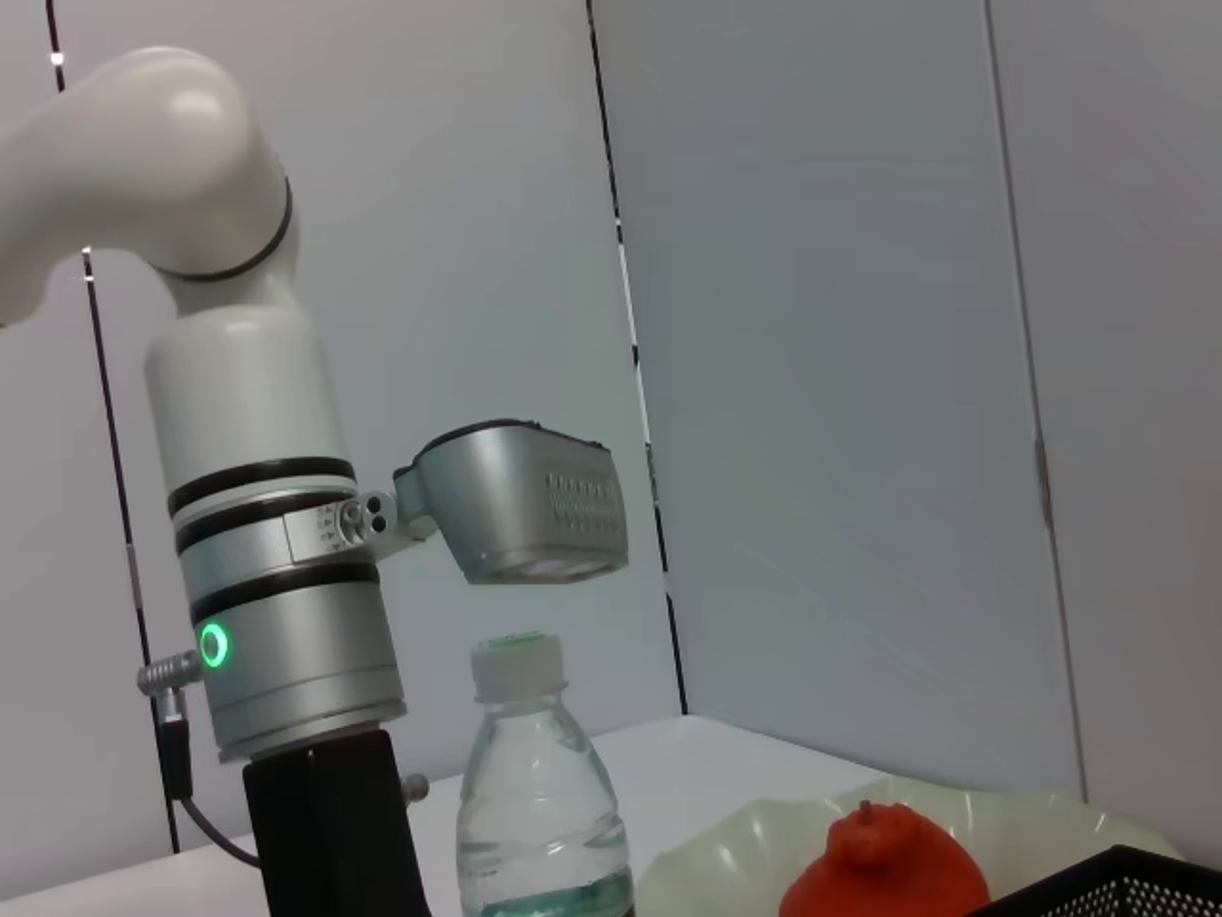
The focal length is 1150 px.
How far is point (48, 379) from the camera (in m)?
0.796
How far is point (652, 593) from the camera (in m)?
0.978
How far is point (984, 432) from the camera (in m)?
0.658
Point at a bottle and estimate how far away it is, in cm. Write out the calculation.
Position in the image: (541, 830)
Edge pixels: (464, 774), (606, 774)
Size in pixels = 606 - 464 = 142 px
True size ≈ 4.9 cm
Distance = focal length × true size / size in pixels = 1150 × 4.9 / 142 = 39.7 cm
